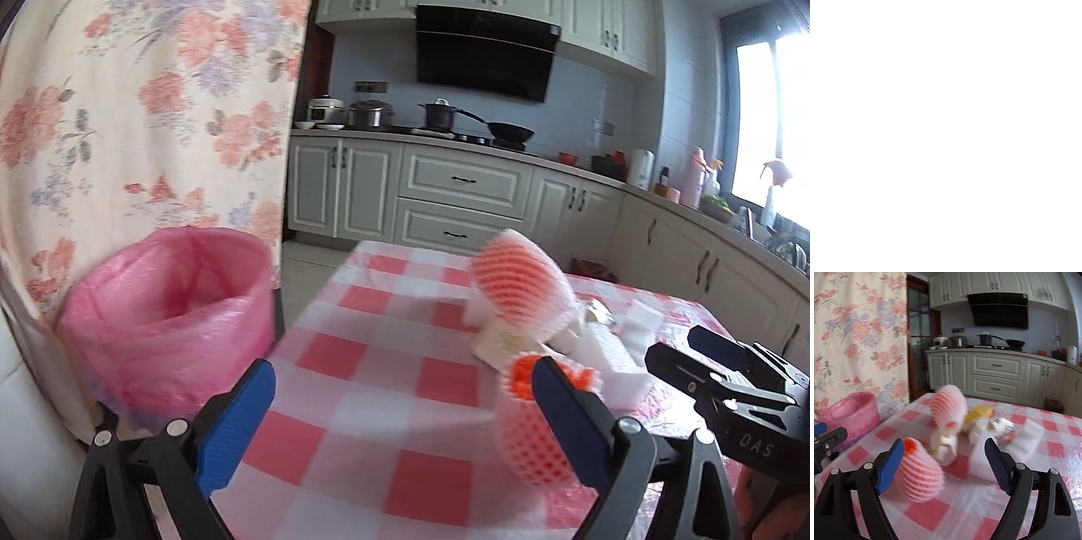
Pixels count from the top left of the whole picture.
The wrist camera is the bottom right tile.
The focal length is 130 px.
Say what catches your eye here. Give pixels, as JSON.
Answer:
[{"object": "checked table", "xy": [1056, 451]}]

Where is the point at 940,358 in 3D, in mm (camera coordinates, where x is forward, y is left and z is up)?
(1895, 117, 736)

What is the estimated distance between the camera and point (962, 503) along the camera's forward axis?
0.158m

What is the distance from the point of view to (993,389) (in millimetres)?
1668

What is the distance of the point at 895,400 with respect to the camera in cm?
75.4

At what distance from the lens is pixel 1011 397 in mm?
1571

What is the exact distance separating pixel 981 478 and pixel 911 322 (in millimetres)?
2311

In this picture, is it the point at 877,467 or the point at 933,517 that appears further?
the point at 933,517

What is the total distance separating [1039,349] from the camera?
1.454m

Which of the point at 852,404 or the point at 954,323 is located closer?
the point at 852,404

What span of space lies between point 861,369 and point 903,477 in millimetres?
592

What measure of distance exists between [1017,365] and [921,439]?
5.038 ft

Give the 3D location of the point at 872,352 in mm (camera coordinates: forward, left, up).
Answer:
(552, 399, 288)

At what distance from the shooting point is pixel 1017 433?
0.983ft

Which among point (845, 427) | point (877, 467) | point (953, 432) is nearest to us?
point (877, 467)

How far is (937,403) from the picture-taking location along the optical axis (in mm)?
264

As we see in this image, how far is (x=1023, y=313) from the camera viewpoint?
122.3 centimetres

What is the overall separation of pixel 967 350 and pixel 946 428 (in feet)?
5.353
